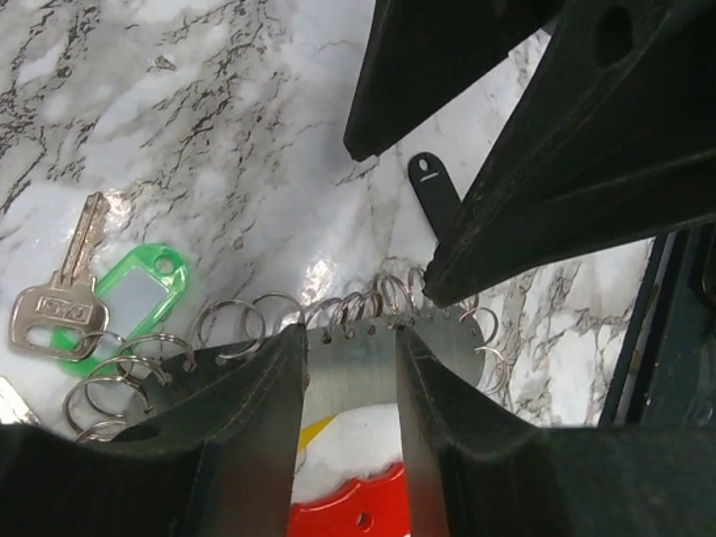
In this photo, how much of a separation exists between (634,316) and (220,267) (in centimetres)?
25.7

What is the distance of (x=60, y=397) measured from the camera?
0.15 metres

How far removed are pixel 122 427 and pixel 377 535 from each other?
10.2cm

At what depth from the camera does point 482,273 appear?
13.3cm

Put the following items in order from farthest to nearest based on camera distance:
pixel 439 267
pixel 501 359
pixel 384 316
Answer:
pixel 501 359
pixel 384 316
pixel 439 267

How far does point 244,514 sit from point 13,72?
158 mm

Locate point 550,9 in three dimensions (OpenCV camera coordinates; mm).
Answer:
(62, -83, 162)

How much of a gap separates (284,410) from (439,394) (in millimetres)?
37

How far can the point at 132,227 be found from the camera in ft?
0.57

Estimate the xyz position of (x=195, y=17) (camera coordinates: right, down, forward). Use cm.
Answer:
(-6.2, -9.5, 19.6)

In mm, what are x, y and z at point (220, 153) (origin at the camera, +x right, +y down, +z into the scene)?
(-51, -43, 192)

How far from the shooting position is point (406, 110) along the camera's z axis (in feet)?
0.58

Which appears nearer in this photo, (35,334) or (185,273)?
(35,334)

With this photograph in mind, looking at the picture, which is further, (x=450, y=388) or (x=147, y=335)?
(x=147, y=335)

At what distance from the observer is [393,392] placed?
20.8 centimetres

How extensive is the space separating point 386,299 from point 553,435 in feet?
0.61

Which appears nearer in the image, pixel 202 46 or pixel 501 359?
pixel 202 46

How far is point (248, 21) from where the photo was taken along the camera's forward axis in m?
0.21

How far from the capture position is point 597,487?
0.03 metres

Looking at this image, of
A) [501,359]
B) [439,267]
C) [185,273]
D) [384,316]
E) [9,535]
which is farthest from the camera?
[501,359]

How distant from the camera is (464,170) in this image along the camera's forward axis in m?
0.26

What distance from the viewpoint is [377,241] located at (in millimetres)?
222

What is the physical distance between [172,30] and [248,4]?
0.117 feet
